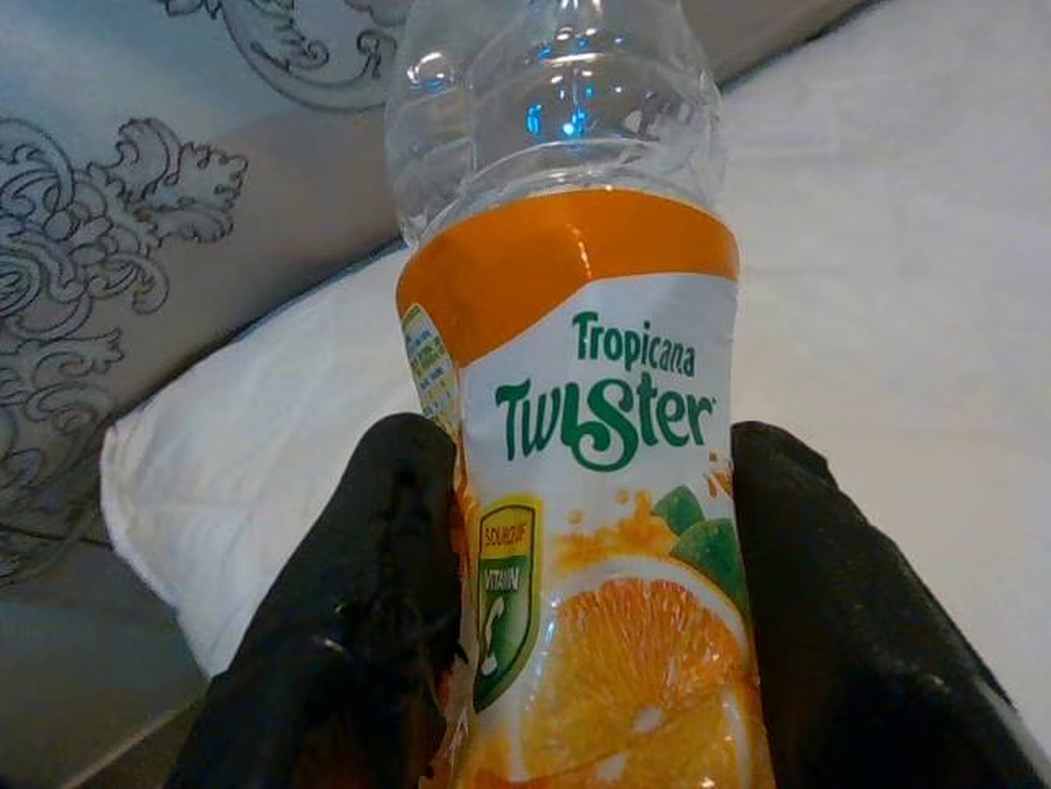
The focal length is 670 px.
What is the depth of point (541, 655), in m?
0.066
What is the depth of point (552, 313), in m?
0.078
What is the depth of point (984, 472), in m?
0.232
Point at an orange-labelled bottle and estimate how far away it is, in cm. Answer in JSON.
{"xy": [601, 493], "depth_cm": 7.0}
